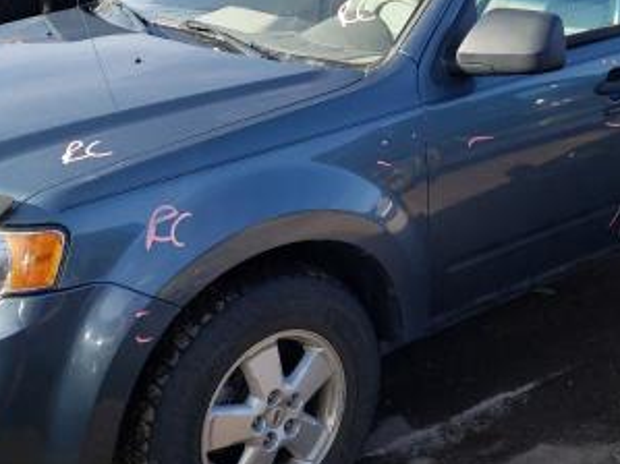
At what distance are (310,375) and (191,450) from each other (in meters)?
0.41

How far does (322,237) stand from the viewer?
2.79m

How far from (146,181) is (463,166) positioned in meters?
1.07

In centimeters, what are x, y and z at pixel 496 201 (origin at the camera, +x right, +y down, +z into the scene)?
(58, -9, 329)

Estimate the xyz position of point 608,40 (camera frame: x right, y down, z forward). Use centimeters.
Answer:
(103, -66, 360)

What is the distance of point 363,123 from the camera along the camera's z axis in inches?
114

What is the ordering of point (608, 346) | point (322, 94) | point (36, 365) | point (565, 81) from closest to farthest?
point (36, 365) < point (322, 94) < point (565, 81) < point (608, 346)

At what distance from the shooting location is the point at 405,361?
405cm

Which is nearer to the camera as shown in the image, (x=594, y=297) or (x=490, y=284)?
(x=490, y=284)

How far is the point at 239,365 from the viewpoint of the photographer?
276 cm

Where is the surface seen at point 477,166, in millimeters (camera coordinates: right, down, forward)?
(507, -197, 3186)

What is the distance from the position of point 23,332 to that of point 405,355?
203cm

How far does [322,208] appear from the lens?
2751 millimetres

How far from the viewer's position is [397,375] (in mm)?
3943

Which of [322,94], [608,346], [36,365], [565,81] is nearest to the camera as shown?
[36,365]

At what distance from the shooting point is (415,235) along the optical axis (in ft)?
10.1

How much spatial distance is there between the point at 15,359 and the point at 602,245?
226cm

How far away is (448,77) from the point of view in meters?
3.08

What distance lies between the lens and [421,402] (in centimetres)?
374

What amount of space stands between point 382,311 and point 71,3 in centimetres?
329

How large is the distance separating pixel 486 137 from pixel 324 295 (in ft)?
2.43

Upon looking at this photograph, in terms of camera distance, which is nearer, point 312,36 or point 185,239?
point 185,239

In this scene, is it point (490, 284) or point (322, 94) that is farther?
point (490, 284)
